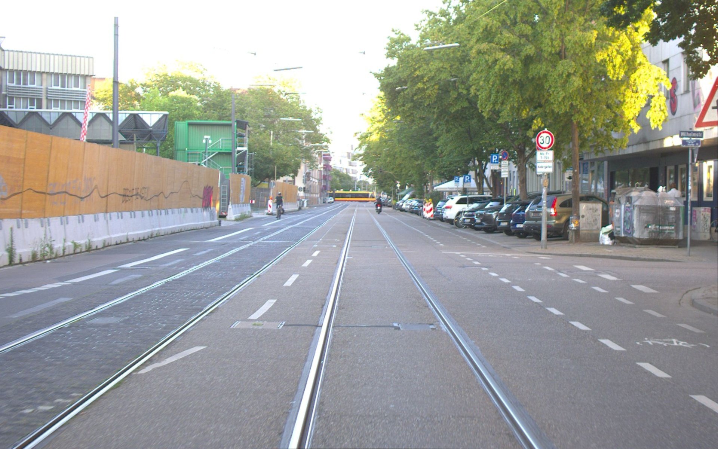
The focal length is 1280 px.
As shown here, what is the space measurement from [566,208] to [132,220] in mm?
15116

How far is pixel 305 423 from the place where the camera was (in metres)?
8.44

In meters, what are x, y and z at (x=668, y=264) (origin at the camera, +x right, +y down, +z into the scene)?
(6.74, 0.96, 27.66)

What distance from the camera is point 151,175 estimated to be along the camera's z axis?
44563 mm

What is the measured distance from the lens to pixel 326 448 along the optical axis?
7611mm

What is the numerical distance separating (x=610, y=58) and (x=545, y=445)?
35281mm

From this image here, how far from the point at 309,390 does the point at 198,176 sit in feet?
157

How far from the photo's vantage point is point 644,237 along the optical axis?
3808 cm

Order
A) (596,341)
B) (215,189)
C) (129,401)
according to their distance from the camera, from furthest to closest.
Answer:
1. (215,189)
2. (596,341)
3. (129,401)

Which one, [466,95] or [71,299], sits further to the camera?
[466,95]

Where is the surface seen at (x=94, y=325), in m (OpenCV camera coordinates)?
(-2.89, 1.15, 14.10)

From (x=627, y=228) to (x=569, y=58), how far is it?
5.63m

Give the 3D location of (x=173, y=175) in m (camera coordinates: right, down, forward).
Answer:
(-7.14, -1.71, 49.90)

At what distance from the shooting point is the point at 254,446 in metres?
7.54

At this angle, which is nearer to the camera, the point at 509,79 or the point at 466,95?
the point at 509,79

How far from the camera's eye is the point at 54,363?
10988mm

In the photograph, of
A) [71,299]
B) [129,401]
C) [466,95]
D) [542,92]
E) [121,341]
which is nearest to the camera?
[129,401]

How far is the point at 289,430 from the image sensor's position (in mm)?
8127

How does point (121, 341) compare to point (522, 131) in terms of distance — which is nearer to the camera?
point (121, 341)

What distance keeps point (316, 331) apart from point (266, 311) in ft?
7.47

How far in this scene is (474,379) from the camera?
10.4 meters

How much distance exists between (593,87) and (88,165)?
15919 mm

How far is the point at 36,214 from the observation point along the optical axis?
29.6m
